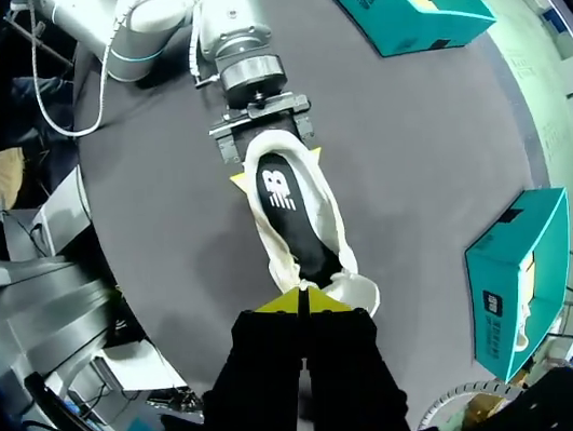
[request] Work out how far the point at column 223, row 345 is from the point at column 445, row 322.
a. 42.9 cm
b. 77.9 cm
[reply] a
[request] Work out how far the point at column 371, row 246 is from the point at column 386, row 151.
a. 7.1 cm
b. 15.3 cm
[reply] b
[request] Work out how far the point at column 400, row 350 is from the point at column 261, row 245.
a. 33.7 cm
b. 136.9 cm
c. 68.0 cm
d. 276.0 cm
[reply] a
